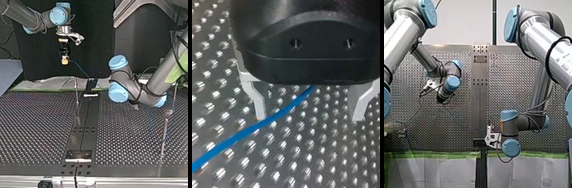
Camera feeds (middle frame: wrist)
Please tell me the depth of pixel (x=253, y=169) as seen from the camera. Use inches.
7.1 inches

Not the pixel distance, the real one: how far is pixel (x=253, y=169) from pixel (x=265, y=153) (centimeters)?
1.8 centimeters

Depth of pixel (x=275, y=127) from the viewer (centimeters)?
21.4 centimeters

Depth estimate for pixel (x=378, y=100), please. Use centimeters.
33.5 centimeters

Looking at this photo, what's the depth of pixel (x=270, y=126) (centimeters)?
21.1 centimeters

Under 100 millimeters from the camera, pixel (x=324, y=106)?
no

